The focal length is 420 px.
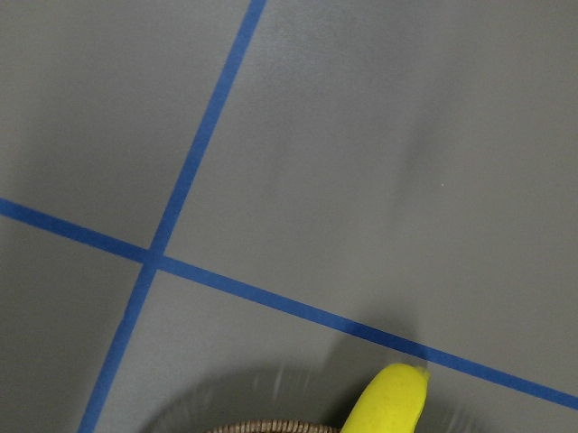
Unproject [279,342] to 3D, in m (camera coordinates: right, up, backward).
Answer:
(-0.007, -0.090, -0.294)

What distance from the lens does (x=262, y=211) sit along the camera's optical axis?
291 millimetres

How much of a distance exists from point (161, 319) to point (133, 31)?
194mm

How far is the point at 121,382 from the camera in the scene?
0.913 ft

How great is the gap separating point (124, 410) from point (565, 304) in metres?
0.340

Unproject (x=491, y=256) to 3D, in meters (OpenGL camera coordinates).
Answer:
(0.155, -0.032, -0.319)

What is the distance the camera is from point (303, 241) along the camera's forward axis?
11.65 inches

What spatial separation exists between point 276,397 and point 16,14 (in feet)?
1.008

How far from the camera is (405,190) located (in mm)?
307

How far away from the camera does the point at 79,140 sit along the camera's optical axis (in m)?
0.271

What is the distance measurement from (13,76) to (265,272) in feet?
0.678

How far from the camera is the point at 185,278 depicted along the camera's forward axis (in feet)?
0.930

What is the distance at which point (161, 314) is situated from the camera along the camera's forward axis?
282mm

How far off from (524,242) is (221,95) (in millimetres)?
254

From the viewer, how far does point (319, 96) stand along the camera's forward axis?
0.295 m

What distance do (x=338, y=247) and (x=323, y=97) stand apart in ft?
0.353

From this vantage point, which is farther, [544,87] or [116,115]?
[544,87]

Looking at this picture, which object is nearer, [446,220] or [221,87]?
[221,87]

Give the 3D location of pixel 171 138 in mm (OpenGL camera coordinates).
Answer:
(-79, 52, -280)

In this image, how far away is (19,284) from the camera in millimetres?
267

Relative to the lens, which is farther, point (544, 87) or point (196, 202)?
point (544, 87)
